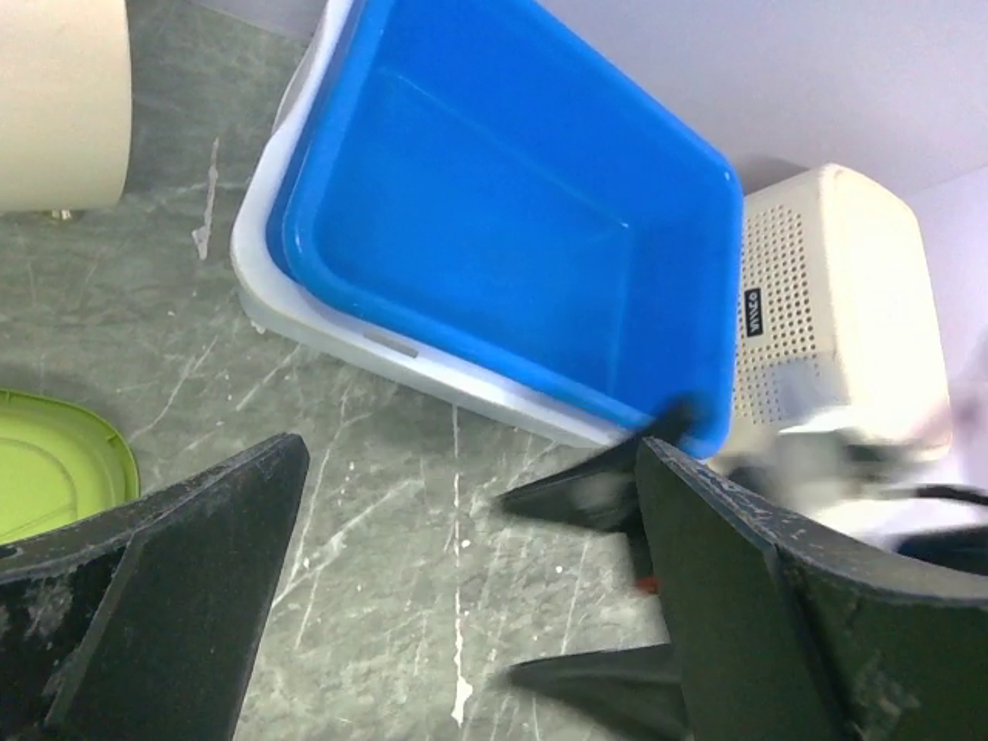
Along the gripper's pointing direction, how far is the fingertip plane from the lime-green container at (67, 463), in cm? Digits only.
9.0
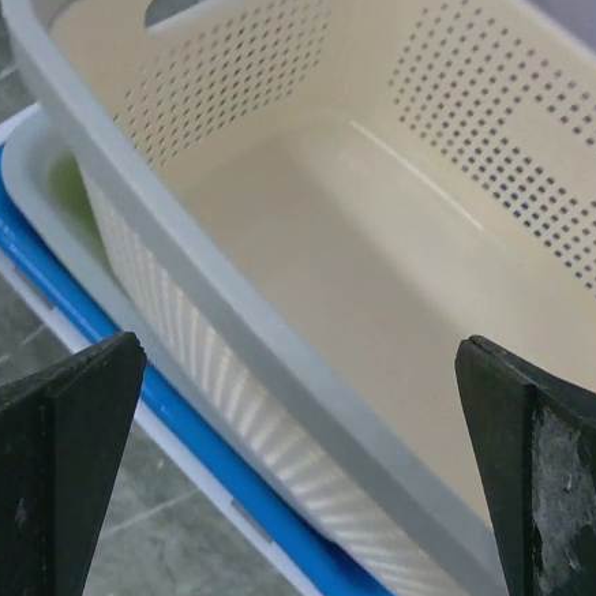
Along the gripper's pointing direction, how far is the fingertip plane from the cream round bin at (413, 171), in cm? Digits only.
25.7
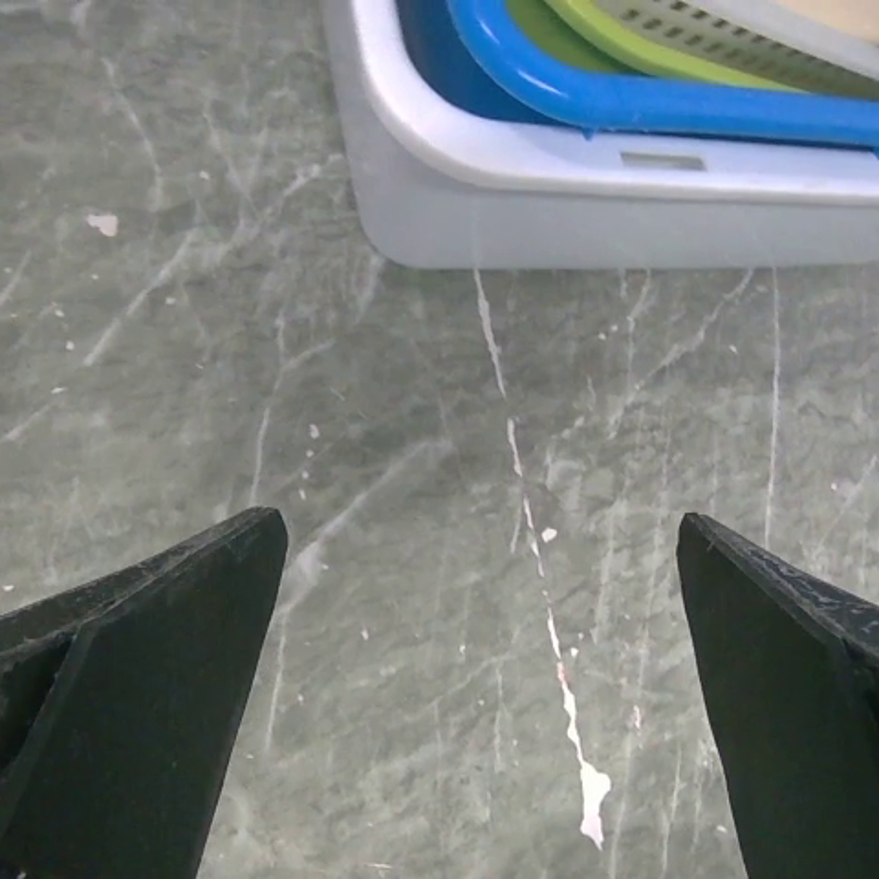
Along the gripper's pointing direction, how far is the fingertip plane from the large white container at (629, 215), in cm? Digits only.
20.6
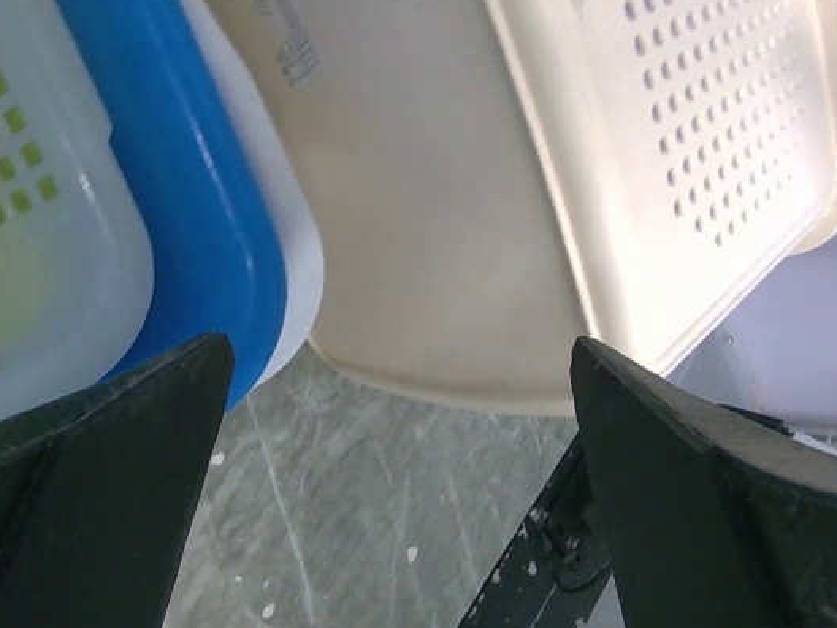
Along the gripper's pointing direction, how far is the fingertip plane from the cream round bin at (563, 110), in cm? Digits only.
6.4
